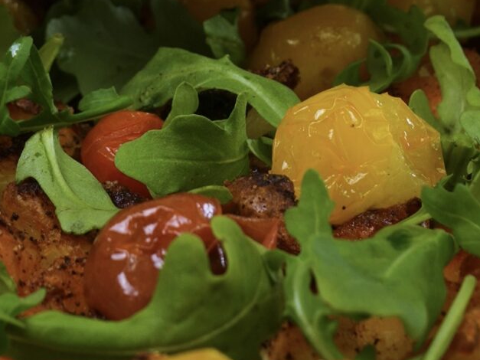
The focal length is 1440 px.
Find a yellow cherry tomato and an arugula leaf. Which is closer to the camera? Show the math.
Yellow cherry tomato: at (358, 148), depth: about 22.0 cm
Arugula leaf: at (173, 311), depth: about 18.8 cm
Compare the depths: 18.8 < 22.0
Closer to the camera: arugula leaf
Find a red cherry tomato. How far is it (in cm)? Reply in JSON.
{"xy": [148, 246], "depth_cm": 20.0}
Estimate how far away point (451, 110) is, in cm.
24.9
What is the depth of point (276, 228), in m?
0.206
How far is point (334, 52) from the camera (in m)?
0.277
